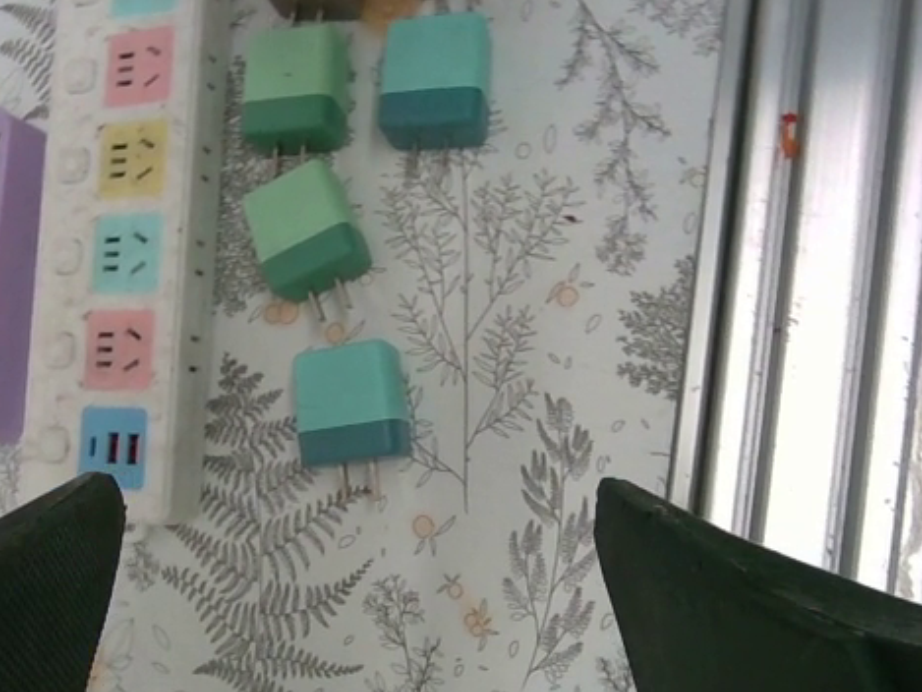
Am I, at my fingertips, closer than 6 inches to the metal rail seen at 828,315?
No
